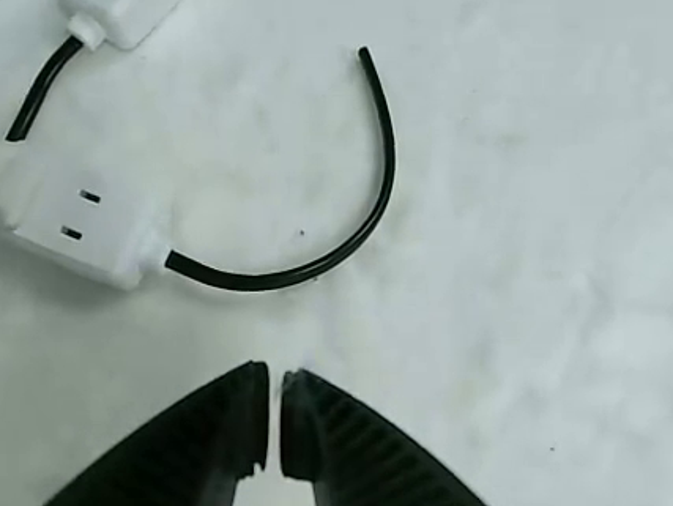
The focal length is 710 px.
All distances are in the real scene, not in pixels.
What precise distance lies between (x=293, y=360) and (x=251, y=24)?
0.12 m

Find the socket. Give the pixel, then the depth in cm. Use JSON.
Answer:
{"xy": [63, 223], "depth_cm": 19.9}

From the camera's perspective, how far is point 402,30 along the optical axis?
0.792ft

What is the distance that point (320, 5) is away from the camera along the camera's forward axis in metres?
0.25

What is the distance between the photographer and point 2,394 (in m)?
0.20

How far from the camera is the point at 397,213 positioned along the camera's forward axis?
0.717 ft

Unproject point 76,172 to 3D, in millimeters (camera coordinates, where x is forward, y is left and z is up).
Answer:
(205, 75, 23)

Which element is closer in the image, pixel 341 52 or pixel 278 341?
pixel 278 341

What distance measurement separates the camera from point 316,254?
0.21 meters

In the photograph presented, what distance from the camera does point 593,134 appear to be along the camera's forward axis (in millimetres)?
224

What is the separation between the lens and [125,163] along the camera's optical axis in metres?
0.23

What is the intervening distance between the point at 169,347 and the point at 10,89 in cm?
11.0

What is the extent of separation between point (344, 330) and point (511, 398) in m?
0.05

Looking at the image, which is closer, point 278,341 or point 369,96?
point 278,341

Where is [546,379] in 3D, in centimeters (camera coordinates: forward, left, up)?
(19.9, -5.7, -3.5)

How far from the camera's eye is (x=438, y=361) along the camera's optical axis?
202 mm

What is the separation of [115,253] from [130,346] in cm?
3.0

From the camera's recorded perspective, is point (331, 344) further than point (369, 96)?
No
